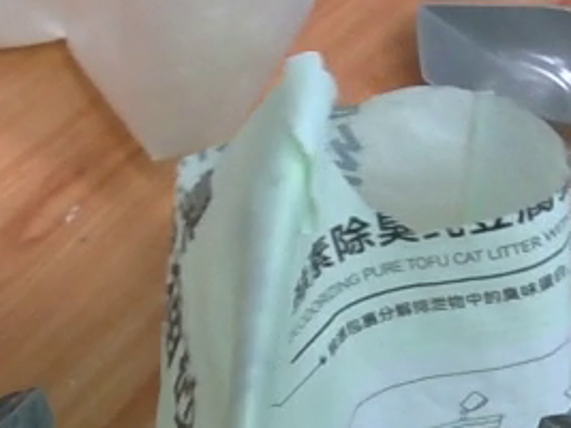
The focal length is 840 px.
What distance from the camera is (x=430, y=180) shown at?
239mm

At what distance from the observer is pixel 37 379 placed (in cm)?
35.2

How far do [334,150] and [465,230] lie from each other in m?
0.04

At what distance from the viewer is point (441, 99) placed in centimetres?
27.3

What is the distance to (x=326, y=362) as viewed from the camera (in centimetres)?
23.8

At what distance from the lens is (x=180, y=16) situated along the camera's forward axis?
309 mm

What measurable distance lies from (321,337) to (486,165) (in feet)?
0.22

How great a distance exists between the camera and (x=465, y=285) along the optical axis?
238 mm

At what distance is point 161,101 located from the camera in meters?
0.35

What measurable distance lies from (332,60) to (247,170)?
30.0cm

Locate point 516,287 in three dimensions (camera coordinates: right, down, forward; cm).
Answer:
(6.6, 2.1, 23.6)

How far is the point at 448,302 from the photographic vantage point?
0.24 m

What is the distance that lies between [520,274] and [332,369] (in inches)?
2.35

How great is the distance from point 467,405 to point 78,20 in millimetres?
244

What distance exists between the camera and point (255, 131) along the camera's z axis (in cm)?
20.3

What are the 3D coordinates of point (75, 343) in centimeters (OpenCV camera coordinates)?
(-9.2, 5.7, 36.5)

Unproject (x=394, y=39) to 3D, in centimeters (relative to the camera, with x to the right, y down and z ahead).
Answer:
(6.4, -10.1, 50.4)
